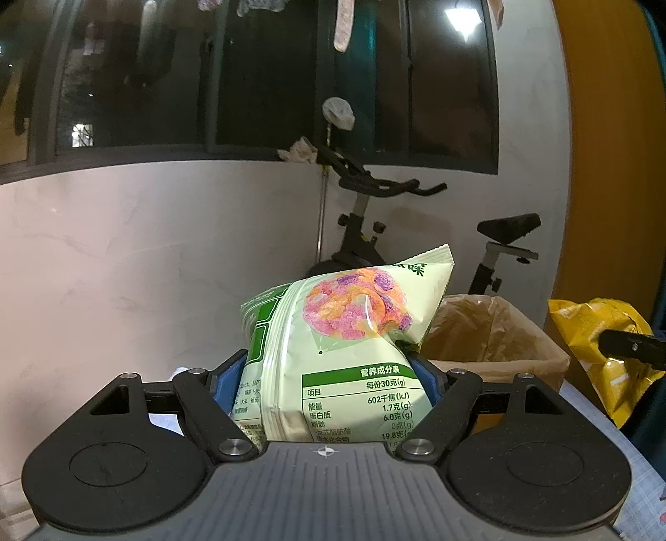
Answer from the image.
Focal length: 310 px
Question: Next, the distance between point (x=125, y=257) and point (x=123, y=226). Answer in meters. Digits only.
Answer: 0.11

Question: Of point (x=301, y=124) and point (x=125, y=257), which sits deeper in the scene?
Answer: point (x=301, y=124)

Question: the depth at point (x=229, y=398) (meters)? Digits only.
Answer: 0.10

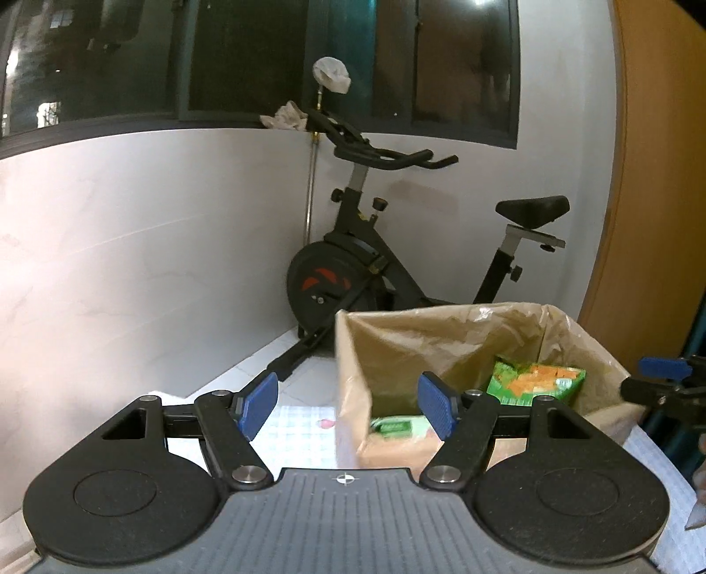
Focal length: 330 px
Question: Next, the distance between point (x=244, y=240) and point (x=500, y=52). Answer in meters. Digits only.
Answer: 1.28

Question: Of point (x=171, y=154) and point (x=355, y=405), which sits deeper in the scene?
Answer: point (x=171, y=154)

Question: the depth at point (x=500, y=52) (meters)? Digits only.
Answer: 0.93

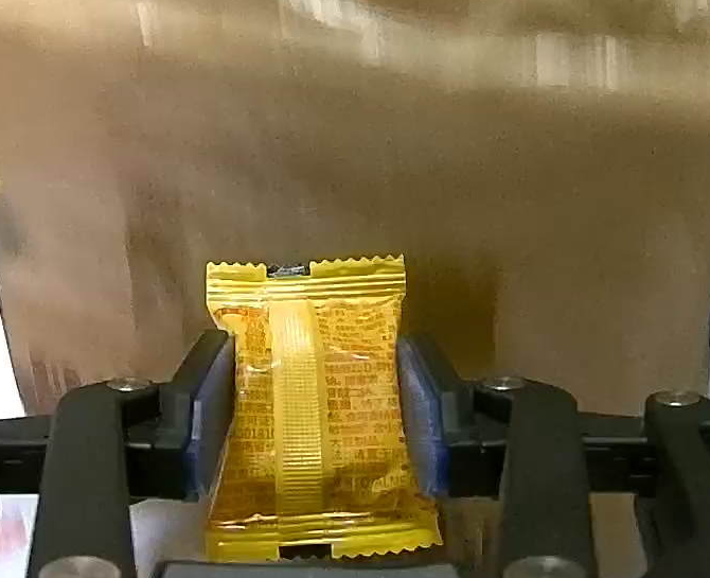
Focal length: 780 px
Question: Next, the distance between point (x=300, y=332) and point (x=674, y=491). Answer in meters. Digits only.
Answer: 0.08

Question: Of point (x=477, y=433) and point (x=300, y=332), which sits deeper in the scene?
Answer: point (x=300, y=332)

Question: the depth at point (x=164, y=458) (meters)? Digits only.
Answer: 0.09

